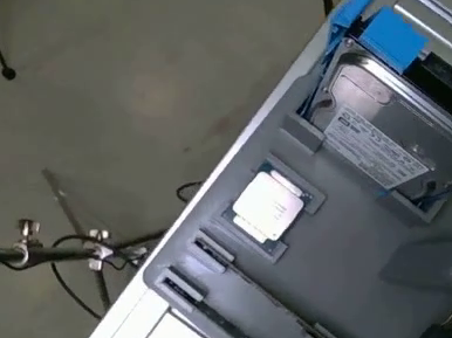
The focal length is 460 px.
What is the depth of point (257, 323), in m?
0.352
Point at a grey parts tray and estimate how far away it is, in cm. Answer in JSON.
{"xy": [385, 264], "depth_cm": 35.4}
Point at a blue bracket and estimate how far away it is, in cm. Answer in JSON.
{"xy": [392, 39], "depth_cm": 20.7}
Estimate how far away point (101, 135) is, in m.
1.254
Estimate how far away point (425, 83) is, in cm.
21.1
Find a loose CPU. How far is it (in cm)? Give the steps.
Pixel: (271, 202)
Edges: (248, 235), (289, 180)
Size in pixels = sqrt((289 - 248)**2 + (235 - 180)**2) = 69 px
True size ~ 5.2 cm
Distance = focal length * true size / size in pixels = 460 * 5.2 / 69 = 34.7 cm
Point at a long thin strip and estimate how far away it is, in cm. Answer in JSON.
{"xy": [268, 294], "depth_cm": 35.1}
